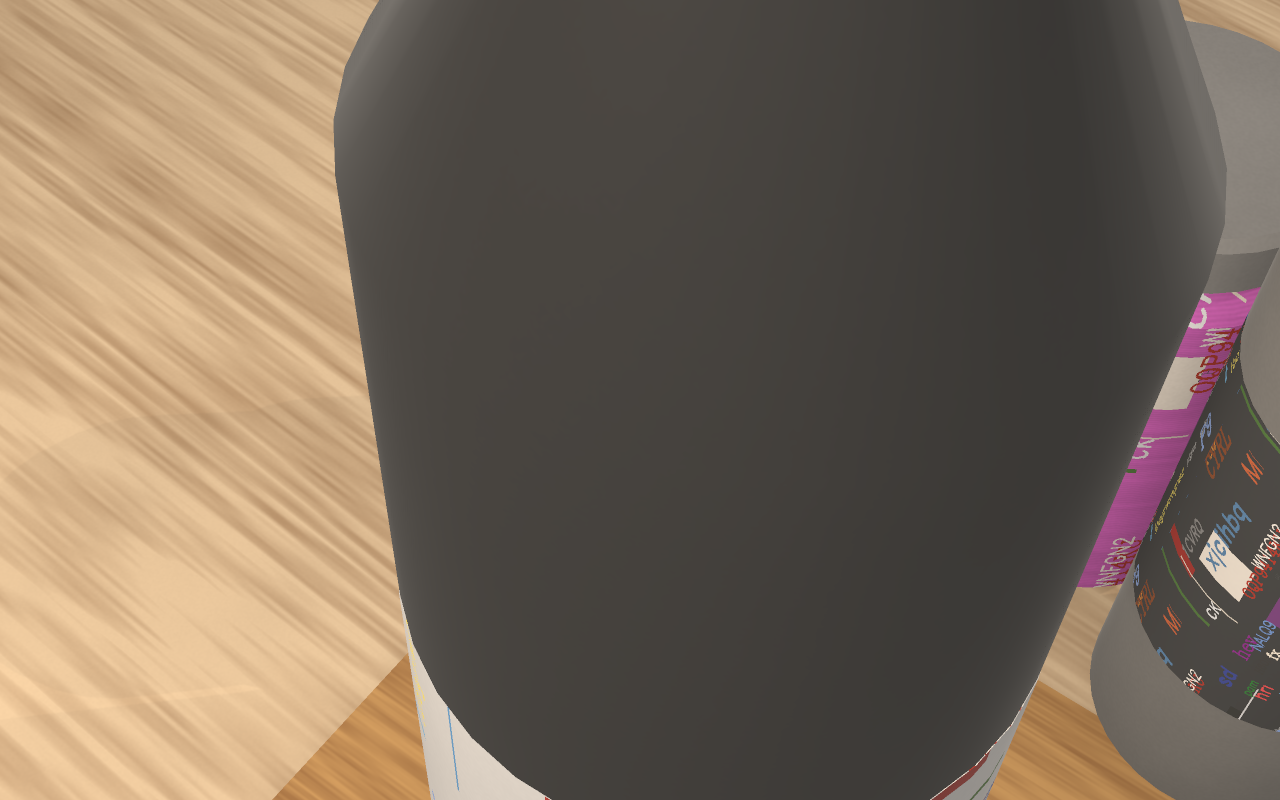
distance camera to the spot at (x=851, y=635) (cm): 17.3
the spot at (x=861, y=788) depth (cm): 20.3
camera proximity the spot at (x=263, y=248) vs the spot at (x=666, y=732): spot at (x=666, y=732)
